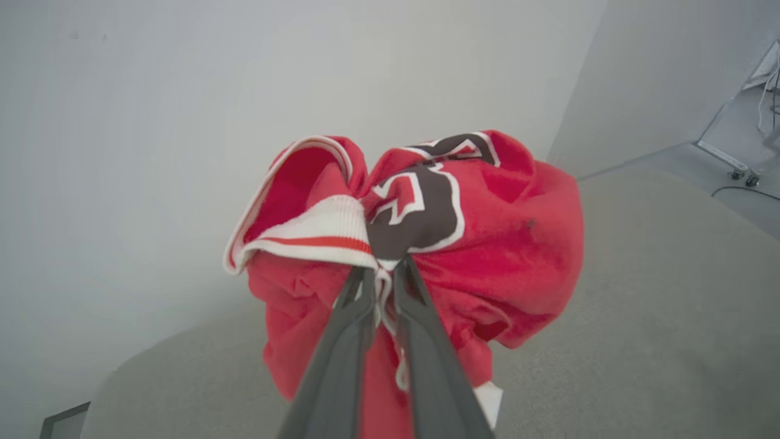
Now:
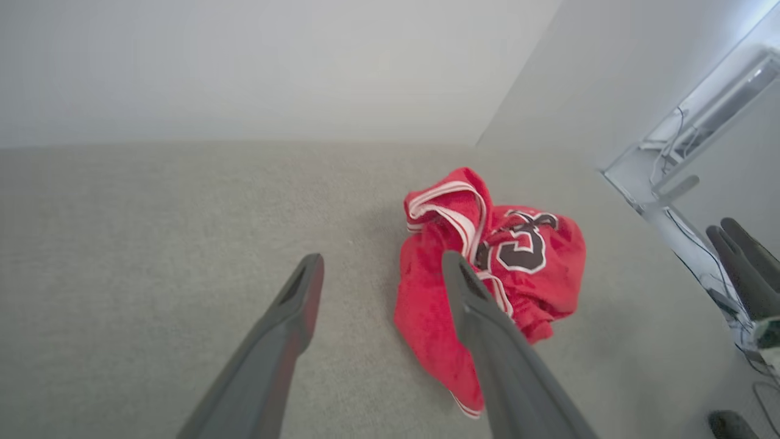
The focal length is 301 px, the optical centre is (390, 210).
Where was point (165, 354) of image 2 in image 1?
out of view
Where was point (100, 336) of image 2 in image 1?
out of view
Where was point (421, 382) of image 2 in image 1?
out of view
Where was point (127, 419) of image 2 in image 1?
out of view
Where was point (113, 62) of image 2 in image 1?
[223, 229]
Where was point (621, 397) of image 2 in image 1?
out of view
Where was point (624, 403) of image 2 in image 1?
out of view
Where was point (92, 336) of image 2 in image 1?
out of view
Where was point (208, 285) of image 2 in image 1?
out of view
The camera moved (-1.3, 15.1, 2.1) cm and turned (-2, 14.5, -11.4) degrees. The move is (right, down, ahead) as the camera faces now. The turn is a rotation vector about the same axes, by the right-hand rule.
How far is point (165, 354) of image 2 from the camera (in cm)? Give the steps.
Match in image 1: out of view, so can't triangulate
Estimated depth: about 21.4 cm
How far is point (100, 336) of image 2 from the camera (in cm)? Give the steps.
Match in image 1: out of view, so can't triangulate
Estimated depth: about 20.9 cm
